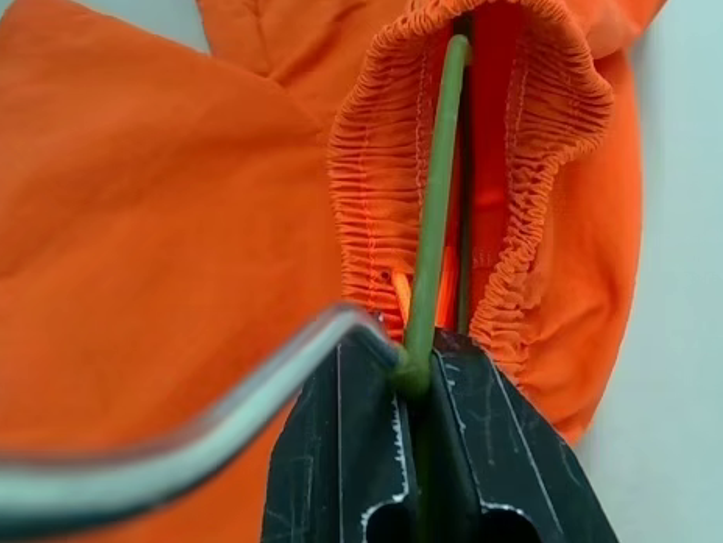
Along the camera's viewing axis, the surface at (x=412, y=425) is 0.08 m out.
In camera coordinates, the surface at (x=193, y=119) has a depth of 0.25 m.
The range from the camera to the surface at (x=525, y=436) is 0.07 m.
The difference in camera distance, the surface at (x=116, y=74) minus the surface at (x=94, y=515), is 0.19 m.
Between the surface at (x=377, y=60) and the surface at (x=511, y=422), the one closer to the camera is the surface at (x=511, y=422).
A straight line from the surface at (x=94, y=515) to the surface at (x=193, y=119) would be 0.21 m long.
